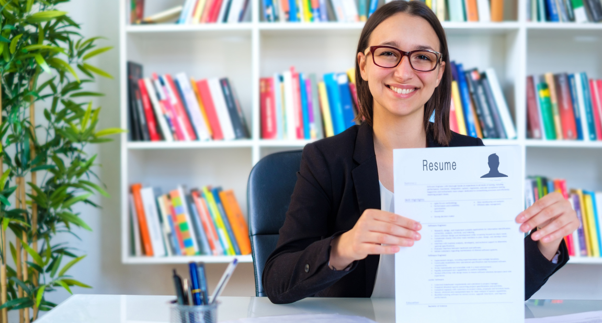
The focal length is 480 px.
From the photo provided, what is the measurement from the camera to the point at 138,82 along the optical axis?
2.08 m

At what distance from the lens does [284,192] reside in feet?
4.20

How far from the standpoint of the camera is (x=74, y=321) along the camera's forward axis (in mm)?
829

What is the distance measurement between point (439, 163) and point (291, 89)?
136cm

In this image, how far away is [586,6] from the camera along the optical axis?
2004mm

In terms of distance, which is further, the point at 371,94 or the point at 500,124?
the point at 500,124

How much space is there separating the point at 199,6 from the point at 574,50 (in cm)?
172

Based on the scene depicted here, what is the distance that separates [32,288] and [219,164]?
0.93m

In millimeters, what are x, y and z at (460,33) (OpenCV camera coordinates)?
(725, -581, 2178)

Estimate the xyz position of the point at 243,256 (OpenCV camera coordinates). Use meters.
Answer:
(-0.24, 0.41, 2.05)

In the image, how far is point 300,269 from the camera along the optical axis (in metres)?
0.91

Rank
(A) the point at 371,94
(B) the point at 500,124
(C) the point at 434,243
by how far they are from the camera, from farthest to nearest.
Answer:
(B) the point at 500,124 → (A) the point at 371,94 → (C) the point at 434,243

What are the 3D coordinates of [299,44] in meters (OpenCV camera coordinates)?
(0.00, -0.56, 2.28)

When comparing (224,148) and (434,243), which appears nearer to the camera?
(434,243)

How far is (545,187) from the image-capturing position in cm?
207

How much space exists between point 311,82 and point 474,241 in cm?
141

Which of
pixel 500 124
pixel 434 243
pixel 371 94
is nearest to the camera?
pixel 434 243

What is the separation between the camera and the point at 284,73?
205cm

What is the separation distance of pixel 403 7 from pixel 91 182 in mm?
1567

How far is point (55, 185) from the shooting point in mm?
1943

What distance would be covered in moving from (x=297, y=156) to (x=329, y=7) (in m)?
1.10

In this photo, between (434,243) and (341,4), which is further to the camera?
(341,4)

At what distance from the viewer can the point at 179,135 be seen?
2094 mm
